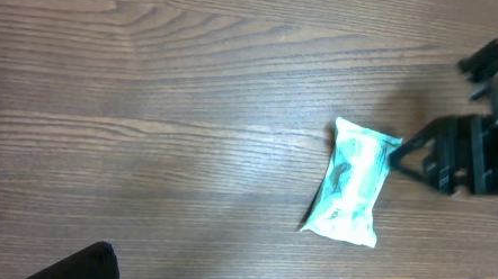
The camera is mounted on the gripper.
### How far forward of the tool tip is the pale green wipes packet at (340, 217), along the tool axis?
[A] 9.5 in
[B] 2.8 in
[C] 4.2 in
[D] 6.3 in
[A]

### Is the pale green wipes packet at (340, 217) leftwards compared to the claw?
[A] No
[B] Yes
[A]

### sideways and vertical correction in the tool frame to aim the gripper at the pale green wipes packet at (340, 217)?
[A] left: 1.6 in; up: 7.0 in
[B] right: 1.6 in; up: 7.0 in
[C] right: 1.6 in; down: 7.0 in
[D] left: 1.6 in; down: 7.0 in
[C]

